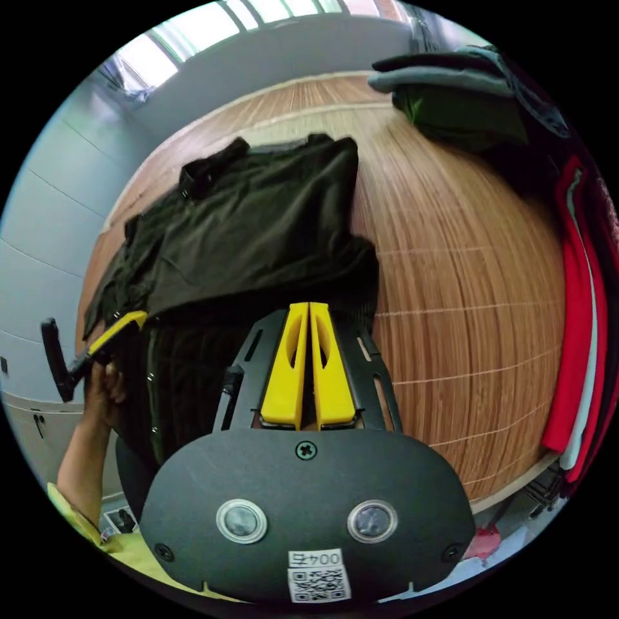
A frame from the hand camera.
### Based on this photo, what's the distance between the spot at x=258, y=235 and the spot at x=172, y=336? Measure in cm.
approx. 18.9 centimetres

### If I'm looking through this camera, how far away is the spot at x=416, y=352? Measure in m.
approx. 0.157 metres

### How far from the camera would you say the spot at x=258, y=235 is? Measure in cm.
approx. 20.5 centimetres

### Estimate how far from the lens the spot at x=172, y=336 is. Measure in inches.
approx. 8.4 inches

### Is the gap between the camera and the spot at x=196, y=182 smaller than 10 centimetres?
no

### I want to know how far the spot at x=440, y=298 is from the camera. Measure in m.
approx. 0.159 metres

